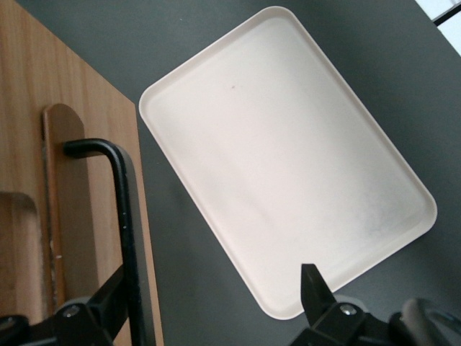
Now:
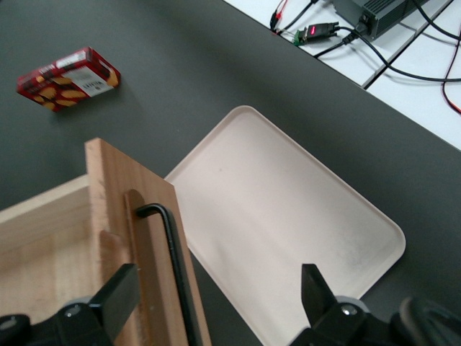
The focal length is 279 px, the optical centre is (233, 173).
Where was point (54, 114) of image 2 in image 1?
out of view
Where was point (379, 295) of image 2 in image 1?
[391, 266]
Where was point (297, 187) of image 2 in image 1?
[327, 129]
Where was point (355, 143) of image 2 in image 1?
[408, 92]
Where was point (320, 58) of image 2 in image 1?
out of view
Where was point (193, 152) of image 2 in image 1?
[200, 55]
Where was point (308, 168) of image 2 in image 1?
[346, 109]
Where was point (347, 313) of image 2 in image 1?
on the gripper
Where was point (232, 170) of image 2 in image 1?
[249, 91]
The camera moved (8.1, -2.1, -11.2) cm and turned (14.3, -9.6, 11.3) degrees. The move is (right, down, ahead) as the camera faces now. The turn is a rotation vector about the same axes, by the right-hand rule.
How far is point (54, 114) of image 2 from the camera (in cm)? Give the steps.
Match in image 1: out of view, so can't triangulate
Depth: about 73.0 cm
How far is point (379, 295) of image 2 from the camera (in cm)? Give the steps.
Match in image 1: (391, 266)
Lens distortion: small
With the camera's turn undone = (391, 266) rotated by (-14.3, 9.6, -11.3) degrees = (513, 323)
Parallax in x = 513 - 379 = 134 px
Pixels from centre = 513 - 233 = 280 px
Depth = (focal length * move right - pixels from centre * move ahead) / parallax = (279 * 8.1 - 280 * (-11.2)) / 134 = (2259.9 - (-3136)) / 134 = 5395.9 / 134 = 40.3 cm
